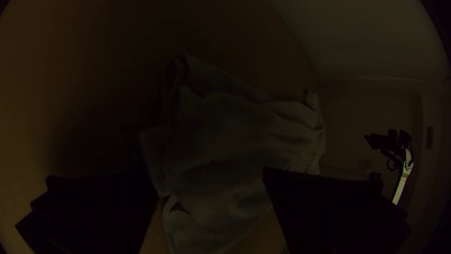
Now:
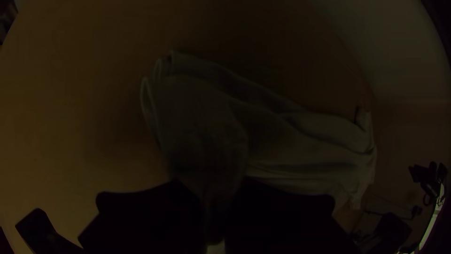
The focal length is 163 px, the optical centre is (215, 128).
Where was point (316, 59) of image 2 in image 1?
[244, 28]
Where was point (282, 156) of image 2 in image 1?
[192, 146]
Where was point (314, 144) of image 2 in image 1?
[241, 125]
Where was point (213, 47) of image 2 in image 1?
[101, 21]
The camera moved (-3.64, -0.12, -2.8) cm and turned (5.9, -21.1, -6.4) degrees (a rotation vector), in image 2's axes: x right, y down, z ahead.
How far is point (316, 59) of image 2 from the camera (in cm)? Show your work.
Match in image 1: (244, 28)
Lens distortion: too large to triangulate
Depth by eye: about 20.2 cm
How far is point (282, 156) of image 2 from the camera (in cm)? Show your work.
Match in image 1: (192, 146)
Lens distortion: too large to triangulate
Depth by eye: about 13.5 cm
